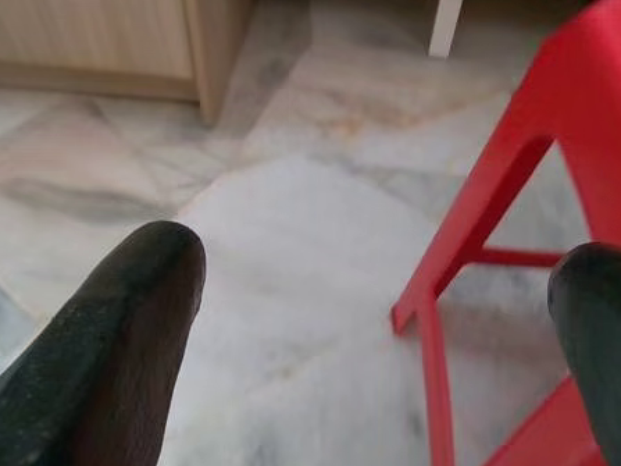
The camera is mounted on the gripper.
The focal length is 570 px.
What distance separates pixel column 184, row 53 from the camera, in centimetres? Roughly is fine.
79 centimetres.

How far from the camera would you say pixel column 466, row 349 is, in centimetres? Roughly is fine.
67 centimetres.

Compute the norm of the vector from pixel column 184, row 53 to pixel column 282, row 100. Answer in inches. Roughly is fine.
8 inches.

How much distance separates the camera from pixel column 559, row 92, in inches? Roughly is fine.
13 inches.

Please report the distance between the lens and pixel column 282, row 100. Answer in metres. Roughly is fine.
0.94 metres.

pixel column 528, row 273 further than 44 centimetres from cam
Yes.

